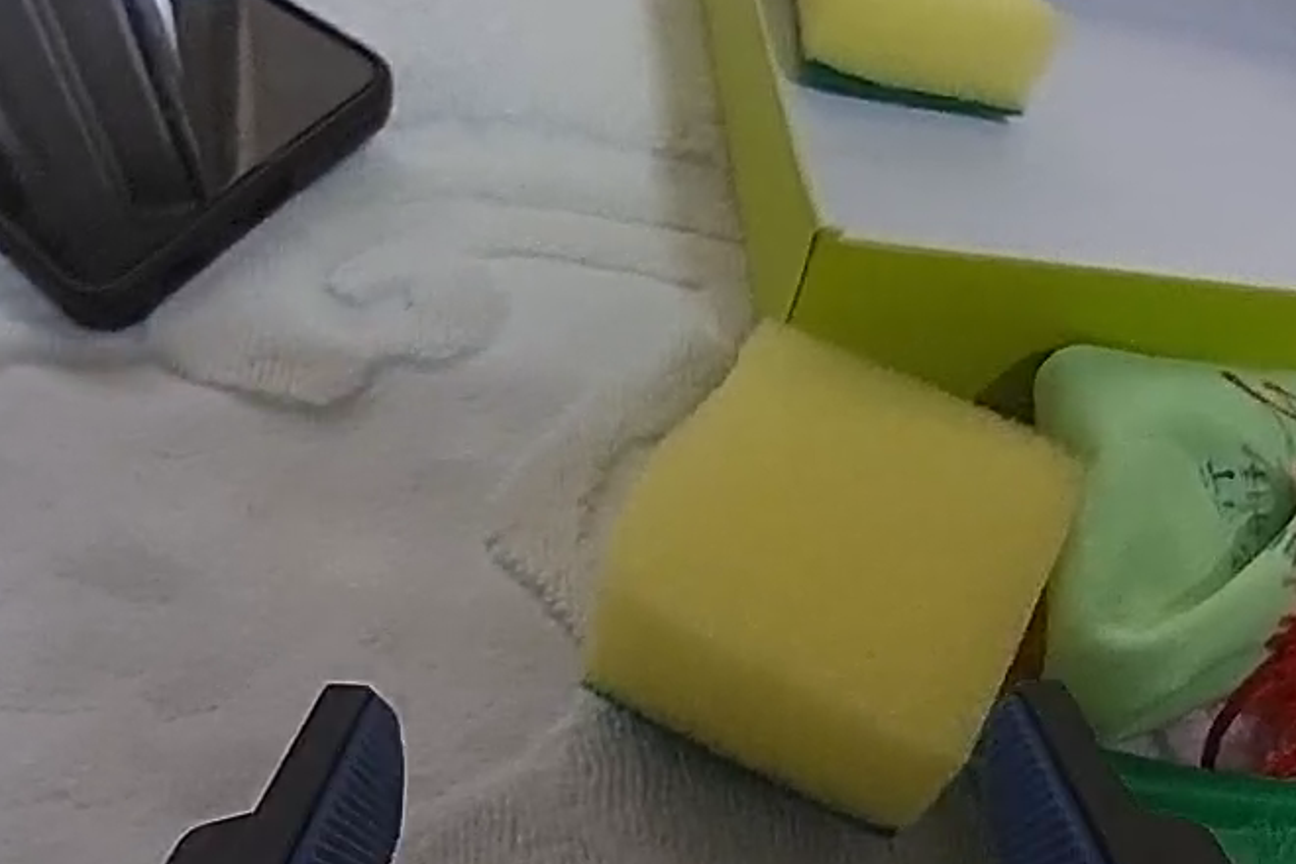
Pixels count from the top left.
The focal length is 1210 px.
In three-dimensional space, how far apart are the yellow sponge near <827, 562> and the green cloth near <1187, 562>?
0.055 m

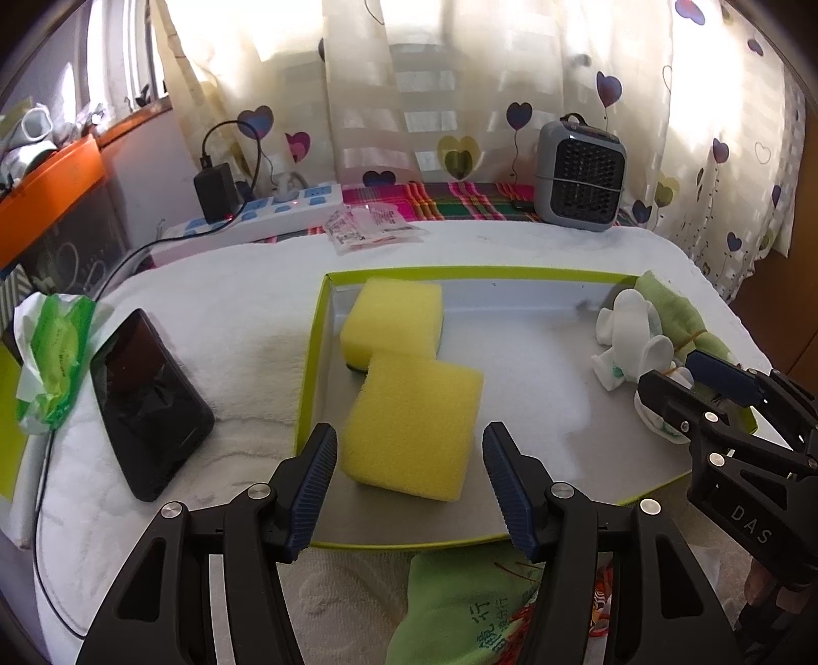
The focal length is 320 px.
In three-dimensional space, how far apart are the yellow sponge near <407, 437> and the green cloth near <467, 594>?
0.066 m

